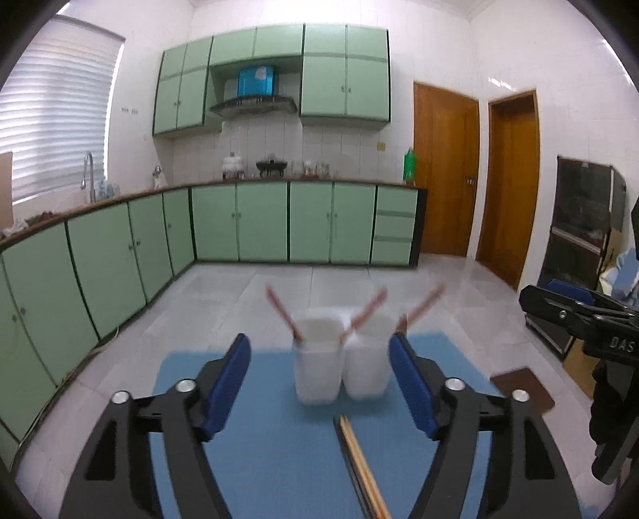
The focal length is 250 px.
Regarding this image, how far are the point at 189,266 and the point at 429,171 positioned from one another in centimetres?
267.8

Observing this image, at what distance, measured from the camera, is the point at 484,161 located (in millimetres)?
2156

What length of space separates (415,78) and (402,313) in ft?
8.062

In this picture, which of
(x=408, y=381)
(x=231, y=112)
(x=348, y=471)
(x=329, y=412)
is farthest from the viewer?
(x=231, y=112)

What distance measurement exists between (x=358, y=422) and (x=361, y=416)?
0.013 m

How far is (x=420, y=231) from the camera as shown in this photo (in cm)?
204.3

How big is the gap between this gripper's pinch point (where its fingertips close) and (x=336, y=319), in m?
0.211

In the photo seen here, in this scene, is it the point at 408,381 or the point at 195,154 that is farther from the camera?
the point at 195,154

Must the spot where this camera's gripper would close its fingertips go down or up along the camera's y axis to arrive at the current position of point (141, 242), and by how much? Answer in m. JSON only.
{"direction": "up", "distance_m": 0.230}

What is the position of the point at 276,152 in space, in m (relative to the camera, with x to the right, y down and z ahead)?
(-0.442, -1.226, 2.285)

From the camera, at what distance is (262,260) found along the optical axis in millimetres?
2196

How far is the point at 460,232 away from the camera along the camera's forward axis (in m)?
2.585

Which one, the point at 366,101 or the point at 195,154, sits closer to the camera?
the point at 366,101

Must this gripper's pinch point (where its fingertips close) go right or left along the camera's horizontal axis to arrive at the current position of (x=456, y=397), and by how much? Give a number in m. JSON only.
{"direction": "right", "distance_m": 0.048}

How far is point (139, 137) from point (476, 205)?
3725 mm

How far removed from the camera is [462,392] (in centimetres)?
7.0

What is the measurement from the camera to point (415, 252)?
2120 millimetres

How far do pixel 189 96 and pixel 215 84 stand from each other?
318 mm

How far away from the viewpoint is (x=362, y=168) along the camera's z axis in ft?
7.683

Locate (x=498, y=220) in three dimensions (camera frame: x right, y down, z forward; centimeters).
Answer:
(208.7, -58.7, 224.5)

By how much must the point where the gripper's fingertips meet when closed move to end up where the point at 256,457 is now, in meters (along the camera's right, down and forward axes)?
(-0.079, 0.201, 0.107)

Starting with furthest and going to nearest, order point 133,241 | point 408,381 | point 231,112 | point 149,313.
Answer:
point 231,112 > point 149,313 > point 133,241 > point 408,381

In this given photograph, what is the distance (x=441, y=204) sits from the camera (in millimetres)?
2465

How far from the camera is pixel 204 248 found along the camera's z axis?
2155 millimetres

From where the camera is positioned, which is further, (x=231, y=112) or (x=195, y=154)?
(x=195, y=154)

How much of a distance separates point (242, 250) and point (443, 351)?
1.998m

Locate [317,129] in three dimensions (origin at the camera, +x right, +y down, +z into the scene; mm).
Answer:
(-14, -1442, 2193)
